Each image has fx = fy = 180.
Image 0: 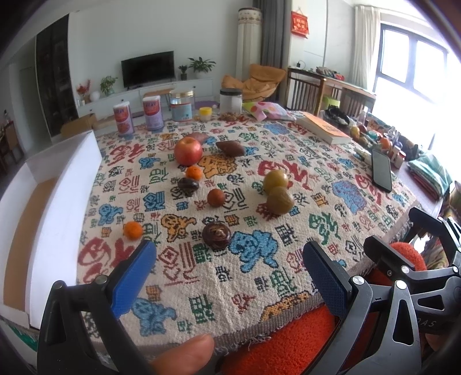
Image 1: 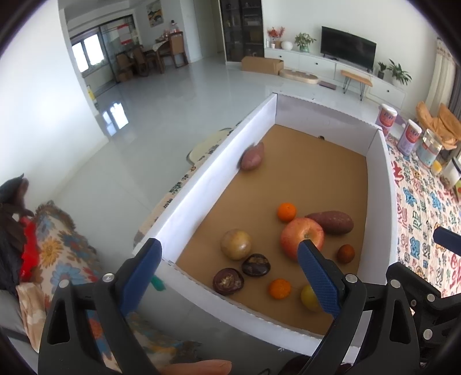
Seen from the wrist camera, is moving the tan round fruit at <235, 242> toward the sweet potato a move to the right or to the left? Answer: right
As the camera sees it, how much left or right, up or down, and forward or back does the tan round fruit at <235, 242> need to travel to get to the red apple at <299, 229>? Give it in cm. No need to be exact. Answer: right by 9, up by 2, back by 1
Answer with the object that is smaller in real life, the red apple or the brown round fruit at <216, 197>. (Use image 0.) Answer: brown round fruit
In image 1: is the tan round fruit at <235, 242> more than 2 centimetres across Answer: Yes
